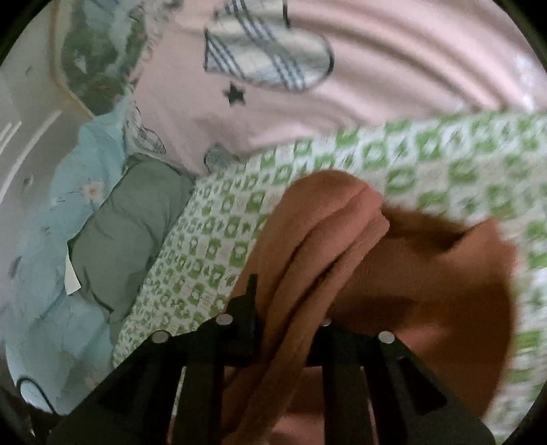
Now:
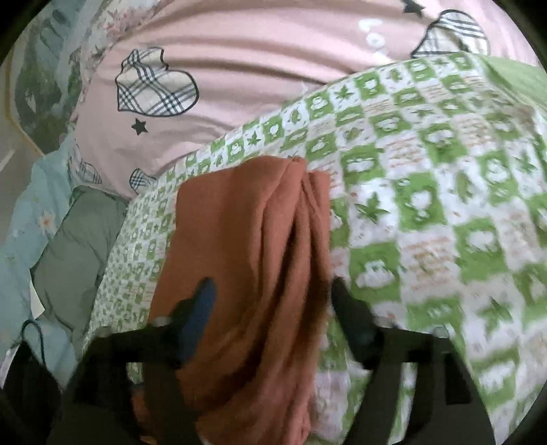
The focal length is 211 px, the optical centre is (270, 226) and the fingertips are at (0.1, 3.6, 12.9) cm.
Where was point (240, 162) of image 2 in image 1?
[386, 175]
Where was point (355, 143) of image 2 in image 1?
[531, 215]
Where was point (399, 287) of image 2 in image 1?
out of view
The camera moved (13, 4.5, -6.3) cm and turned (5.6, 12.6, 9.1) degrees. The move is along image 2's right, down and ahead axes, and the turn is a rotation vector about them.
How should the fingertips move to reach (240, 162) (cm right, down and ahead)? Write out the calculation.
Match in image 1: (386, 175)
Lens distortion: too large to triangulate
Estimated depth ≈ 32.9 cm
Right of the camera ≈ -4.9 cm
Down from the camera ≈ -10.4 cm
Offset = (right, down, depth) - fingertips = (-4.9, -10.4, 32.9) - (0.1, 3.6, 12.9) = (-5.0, -14.0, 20.0) cm
Is that point where the fingertips would close? no
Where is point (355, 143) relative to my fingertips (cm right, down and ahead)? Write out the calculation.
Match in image 1: (531, 215)
Lens distortion: too large to triangulate
Estimated depth ≈ 18.5 cm
Right of the camera ≈ 8.4 cm
Down from the camera ≈ -8.1 cm
Offset = (right, down, depth) - fingertips = (8.4, -8.1, 18.5) - (0.1, 3.6, 12.9) = (8.3, -11.7, 5.6) cm
Is that point where the fingertips would close? no
